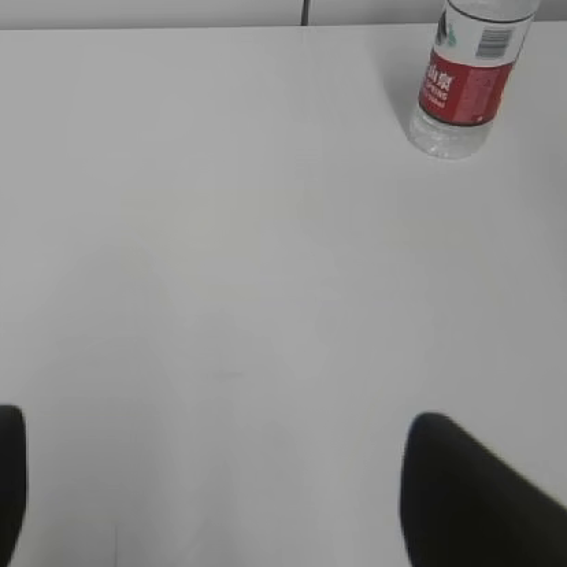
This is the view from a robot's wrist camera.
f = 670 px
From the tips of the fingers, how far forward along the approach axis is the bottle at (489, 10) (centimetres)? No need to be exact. Roughly 39 cm.
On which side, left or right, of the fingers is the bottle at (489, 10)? right
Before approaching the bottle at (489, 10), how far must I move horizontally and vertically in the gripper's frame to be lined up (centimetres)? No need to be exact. 18 cm right, 7 cm up.
